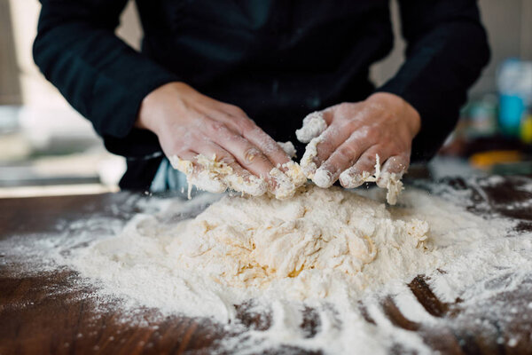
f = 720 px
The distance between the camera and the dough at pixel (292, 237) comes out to seven hundred seventy millimetres.
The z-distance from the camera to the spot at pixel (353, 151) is eight hundred forty millimetres.
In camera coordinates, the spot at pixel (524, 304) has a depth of six hundred eighty-six millimetres.
